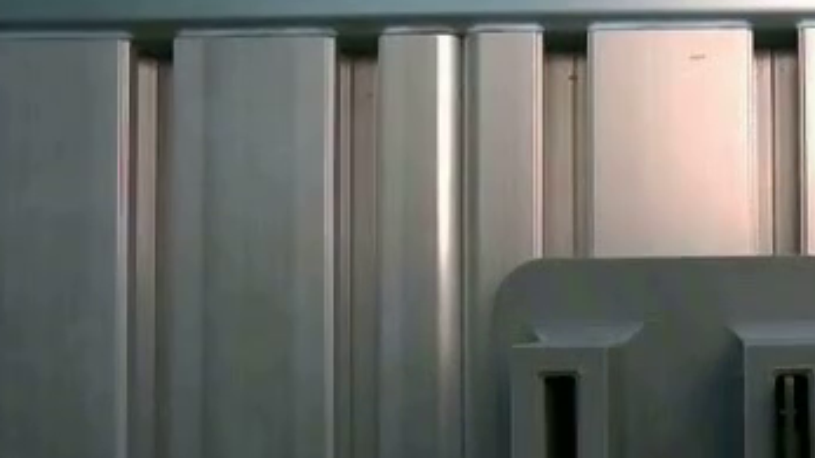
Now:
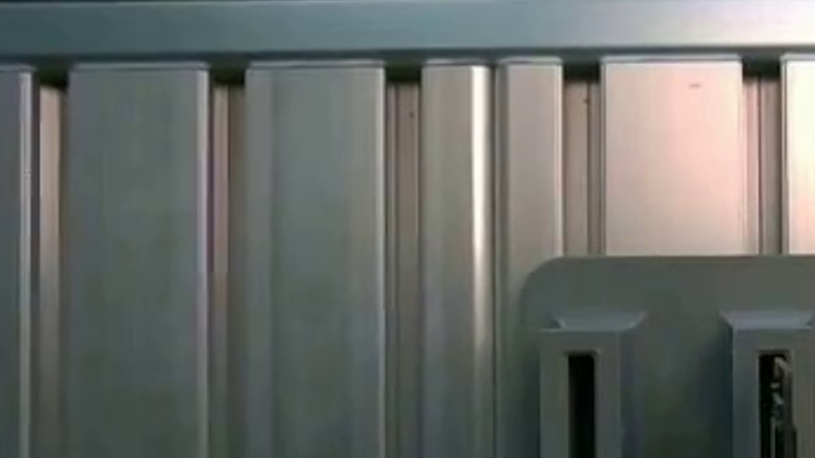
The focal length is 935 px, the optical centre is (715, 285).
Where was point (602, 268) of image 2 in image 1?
[588, 273]
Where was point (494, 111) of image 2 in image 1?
[462, 88]
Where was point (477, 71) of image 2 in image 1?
[443, 41]
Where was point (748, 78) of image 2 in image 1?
[759, 49]
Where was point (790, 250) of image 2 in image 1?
[809, 250]
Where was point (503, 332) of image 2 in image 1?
[473, 348]
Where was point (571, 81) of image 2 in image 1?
[555, 53]
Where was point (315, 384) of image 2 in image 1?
[252, 408]
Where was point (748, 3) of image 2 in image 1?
out of view
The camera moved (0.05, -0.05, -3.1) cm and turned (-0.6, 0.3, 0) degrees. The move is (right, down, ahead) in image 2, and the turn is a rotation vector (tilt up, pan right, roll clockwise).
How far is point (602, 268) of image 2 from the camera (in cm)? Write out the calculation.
Match in image 1: (588, 273)
Lens distortion: small
With the camera's turn undone = (588, 273) rotated by (0.6, -0.3, 0) degrees = (583, 263)
Disparity in x = 583 - 602 = -19 px
Pixels from centre = 583 - 715 = -132 px
Depth = (focal length · move right - pixels from centre · move ahead) / disparity = (935 · 0.05 - (-132) · (-3.1)) / (-19) = (46.75 - 409.2) / (-19) = -362.45 / (-19) = 19.1 cm
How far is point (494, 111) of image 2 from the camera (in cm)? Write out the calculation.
Match in image 1: (462, 88)
Lens distortion: small
With the camera's turn undone = (462, 88) rotated by (0.6, -0.3, 0) degrees = (456, 77)
Disparity in x = 456 - 494 = -38 px
Pixels from centre = 456 - 715 = -259 px
Depth = (focal length · move right - pixels from centre · move ahead) / disparity = (935 · 0.05 - (-259) · (-3.1)) / (-38) = (46.75 - 802.9) / (-38) = -756.15 / (-38) = 19.9 cm
